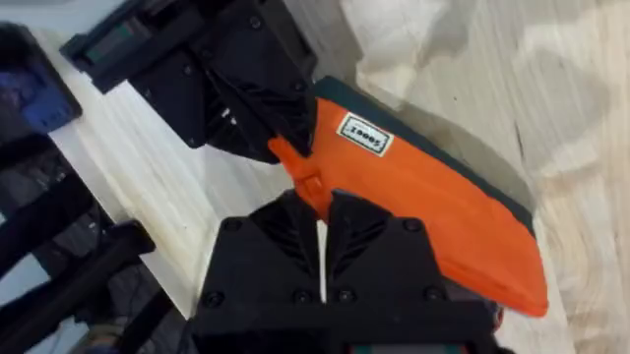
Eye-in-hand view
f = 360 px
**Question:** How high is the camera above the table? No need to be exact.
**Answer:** Around 11 in

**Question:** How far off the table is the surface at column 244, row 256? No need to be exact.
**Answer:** Around 8 in

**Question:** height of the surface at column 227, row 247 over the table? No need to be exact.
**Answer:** Around 8 in

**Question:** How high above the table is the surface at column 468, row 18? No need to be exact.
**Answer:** Around 0 in

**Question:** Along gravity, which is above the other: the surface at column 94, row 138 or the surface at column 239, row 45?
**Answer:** The surface at column 239, row 45

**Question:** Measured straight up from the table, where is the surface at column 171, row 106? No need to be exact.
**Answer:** Around 5 in

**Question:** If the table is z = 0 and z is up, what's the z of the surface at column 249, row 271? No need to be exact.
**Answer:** Around 8 in

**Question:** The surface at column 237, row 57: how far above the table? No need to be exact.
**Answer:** Around 5 in

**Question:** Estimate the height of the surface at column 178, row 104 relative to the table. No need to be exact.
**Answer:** Around 5 in

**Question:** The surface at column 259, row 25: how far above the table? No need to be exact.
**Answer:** Around 5 in

